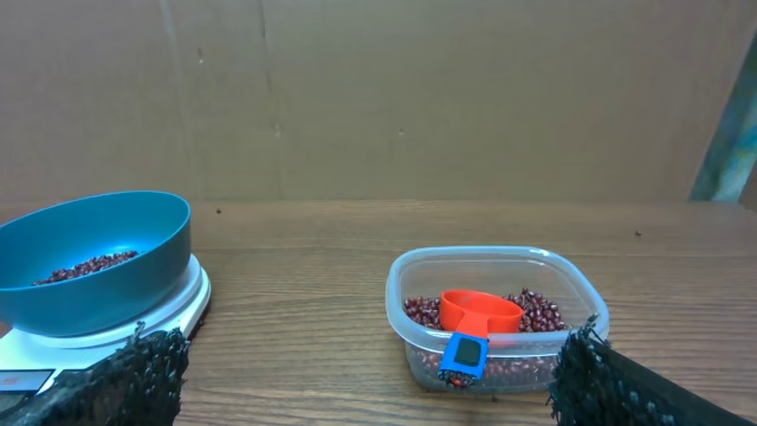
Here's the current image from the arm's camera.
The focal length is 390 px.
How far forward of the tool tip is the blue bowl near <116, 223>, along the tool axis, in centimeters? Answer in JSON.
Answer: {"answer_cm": 28.9}
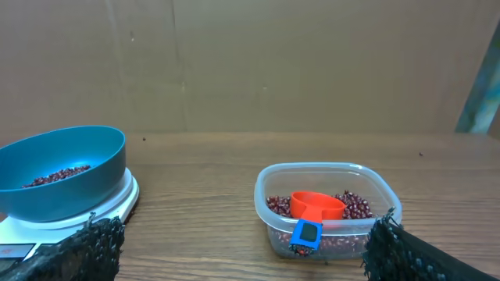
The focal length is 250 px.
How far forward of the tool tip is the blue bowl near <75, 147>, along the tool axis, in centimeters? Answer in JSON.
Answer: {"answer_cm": 28.8}
